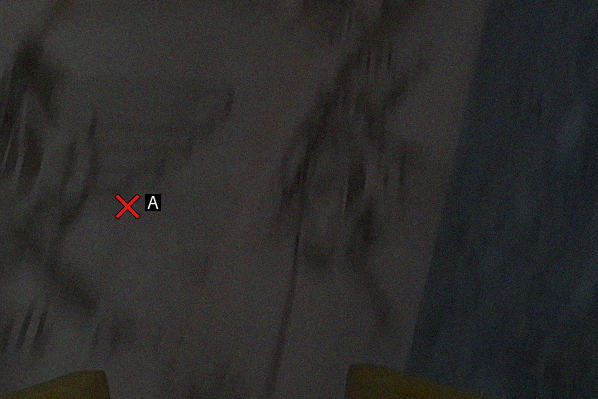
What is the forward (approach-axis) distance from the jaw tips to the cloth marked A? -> Roughly 9.5 cm ahead of the tips.
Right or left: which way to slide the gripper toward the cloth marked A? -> Going by the photo, left.
